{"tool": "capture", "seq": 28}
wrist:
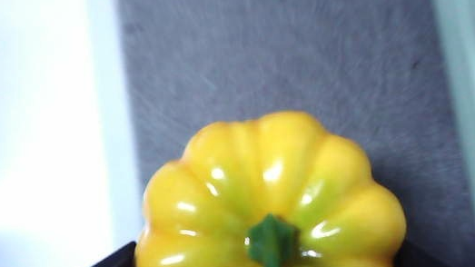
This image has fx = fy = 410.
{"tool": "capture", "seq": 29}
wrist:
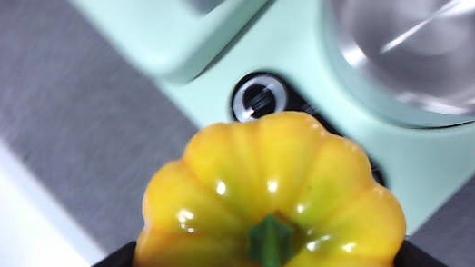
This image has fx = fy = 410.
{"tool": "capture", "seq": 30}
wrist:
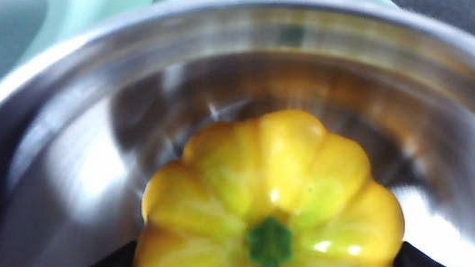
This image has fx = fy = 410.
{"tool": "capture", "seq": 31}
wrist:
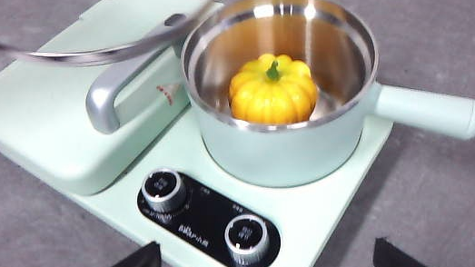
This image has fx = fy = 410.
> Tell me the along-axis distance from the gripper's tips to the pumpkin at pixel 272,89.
About 245 millimeters.
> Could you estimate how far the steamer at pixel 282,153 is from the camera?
About 308 millimeters.
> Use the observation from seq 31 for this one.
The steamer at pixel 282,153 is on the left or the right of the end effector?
Right.
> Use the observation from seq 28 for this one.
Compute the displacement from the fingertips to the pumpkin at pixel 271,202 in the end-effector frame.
Right: 1 millimeter, then up: 21 millimeters, then back: 7 millimeters.
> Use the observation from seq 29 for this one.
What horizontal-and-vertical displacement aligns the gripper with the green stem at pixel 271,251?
Right: 1 millimeter, then up: 15 millimeters.
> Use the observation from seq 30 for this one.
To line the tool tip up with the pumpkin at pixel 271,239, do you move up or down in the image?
Up.
